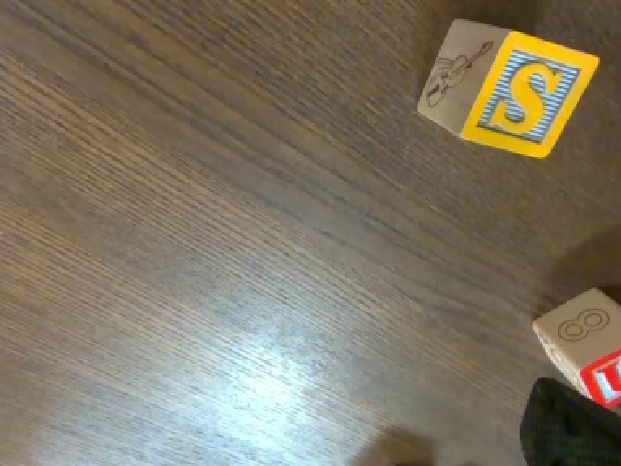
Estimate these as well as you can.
So how much further back is the spot at pixel [364, 450] than the spot at pixel [329, 353], then, in centimetres?

3.5

Give me the direct distance from the spot at pixel [329, 353] to the spot at pixel [495, 215]. Measure in centimetres.

8.5

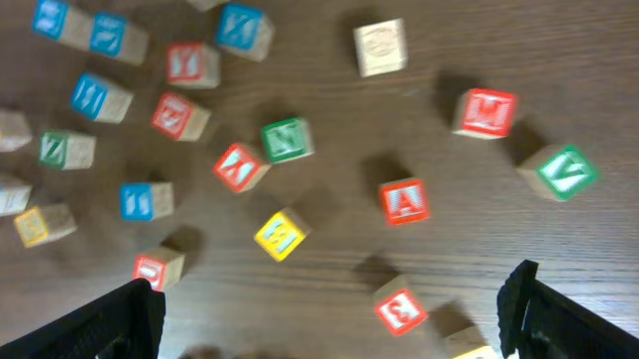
Give me the direct distance from the spot at pixel [435, 118] to the spot at pixel [457, 244]. Measure in centimetres.

10.6

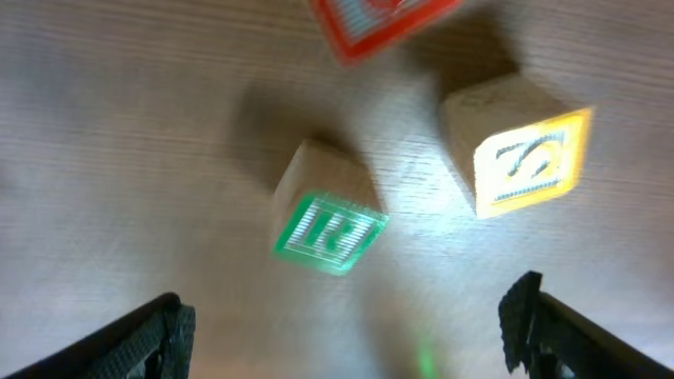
Give me the direct distance from the spot at pixel [484, 240] to the spot at pixel [632, 179]. Measure in centimetres.

6.8

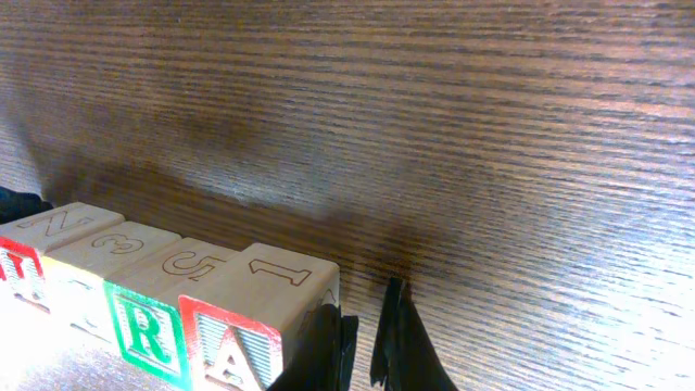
Give me the direct distance from the spot at pixel [205, 62] to the spot at pixel [458, 240]. Measure in centimetres.

8.3

